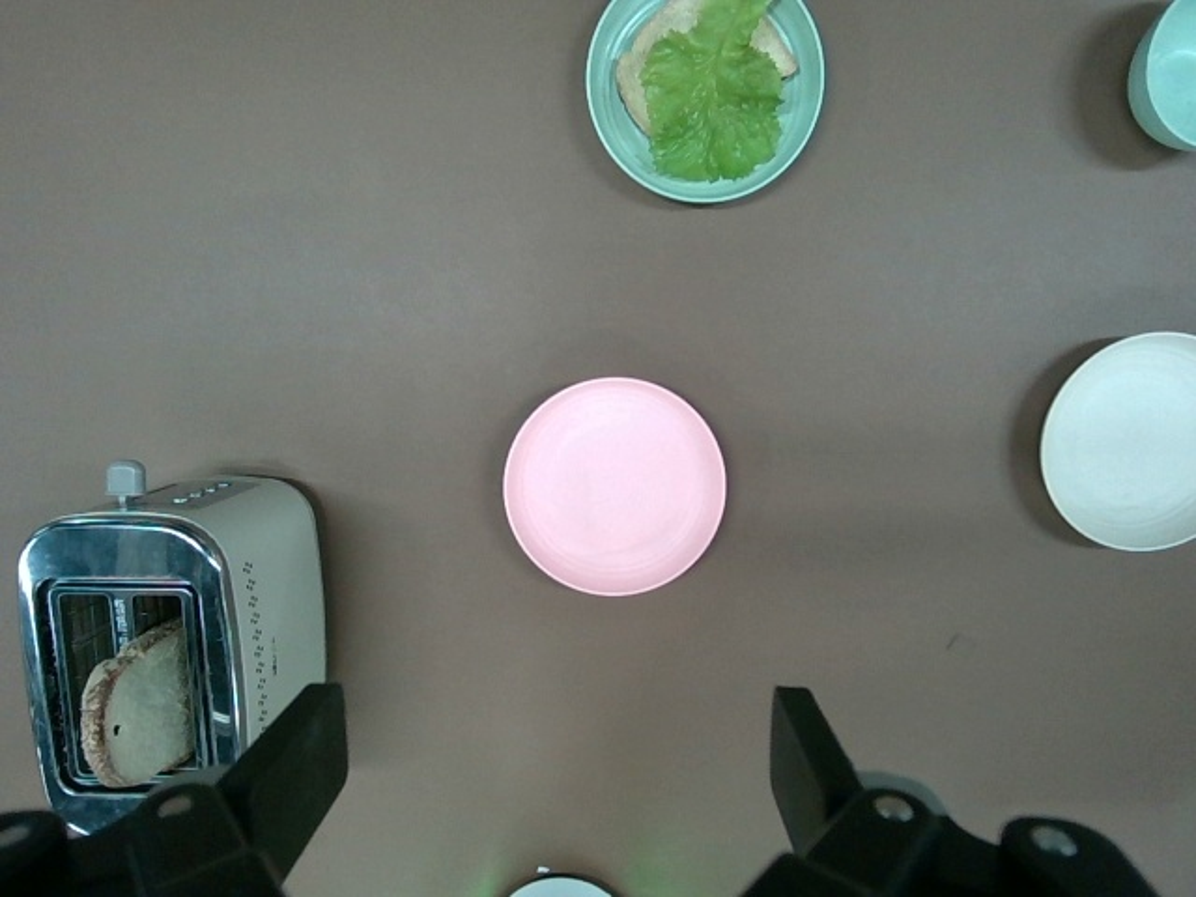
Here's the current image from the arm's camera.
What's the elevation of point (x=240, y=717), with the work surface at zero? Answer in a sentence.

Its height is 173 mm.

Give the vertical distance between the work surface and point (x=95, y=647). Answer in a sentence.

It's 160 mm up.

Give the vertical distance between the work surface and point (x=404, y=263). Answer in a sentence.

Its height is 0 mm.

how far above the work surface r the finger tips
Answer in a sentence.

The tips are 506 mm up.

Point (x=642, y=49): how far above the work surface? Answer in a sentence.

It's 20 mm up.

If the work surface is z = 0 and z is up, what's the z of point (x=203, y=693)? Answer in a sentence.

Its height is 172 mm.

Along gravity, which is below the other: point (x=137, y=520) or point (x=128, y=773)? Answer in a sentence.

It's point (x=137, y=520).

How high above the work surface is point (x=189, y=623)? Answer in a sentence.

Its height is 174 mm.

